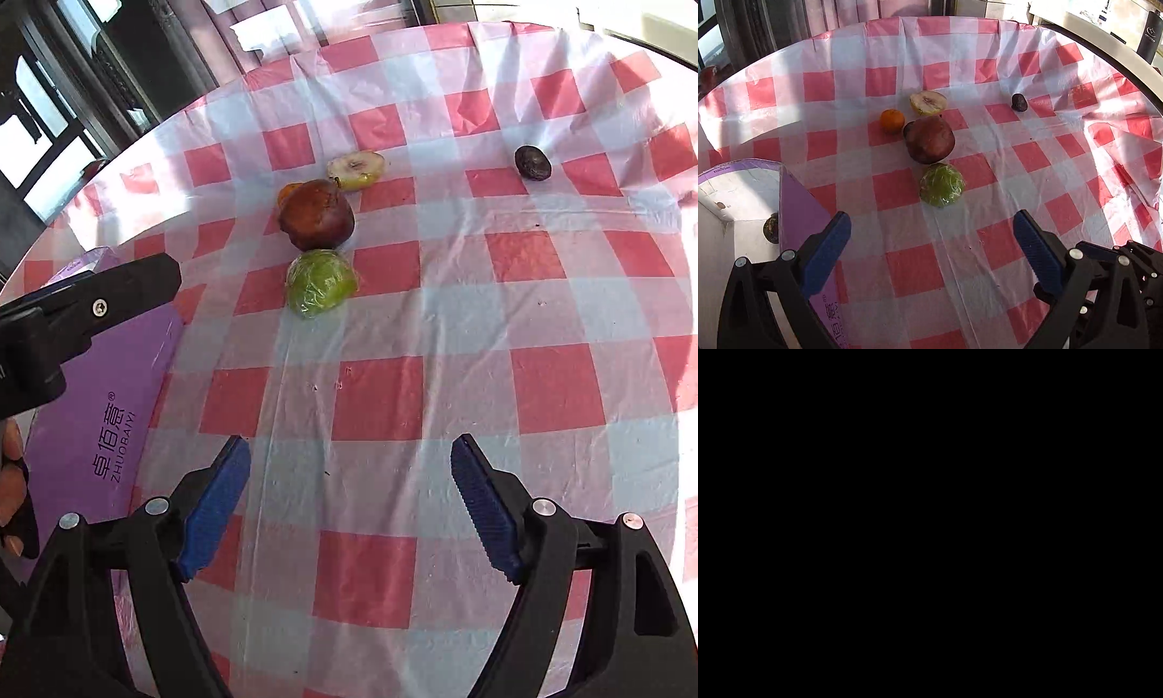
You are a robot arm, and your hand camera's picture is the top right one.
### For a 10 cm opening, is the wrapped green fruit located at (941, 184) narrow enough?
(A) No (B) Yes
(B)

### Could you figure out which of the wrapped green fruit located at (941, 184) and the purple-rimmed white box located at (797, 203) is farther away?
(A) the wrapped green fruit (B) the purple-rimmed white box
(A)

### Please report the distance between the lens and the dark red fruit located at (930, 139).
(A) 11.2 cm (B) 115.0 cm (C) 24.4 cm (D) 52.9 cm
(C)

